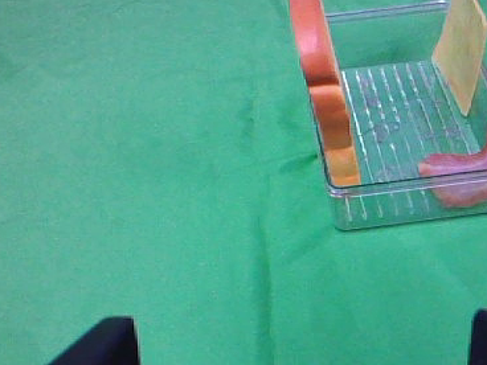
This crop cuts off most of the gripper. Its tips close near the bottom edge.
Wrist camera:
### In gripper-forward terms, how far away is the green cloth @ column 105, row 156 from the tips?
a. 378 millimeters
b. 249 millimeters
a. 378 millimeters

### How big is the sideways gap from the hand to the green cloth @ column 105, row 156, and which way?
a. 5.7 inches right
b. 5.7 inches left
b. 5.7 inches left

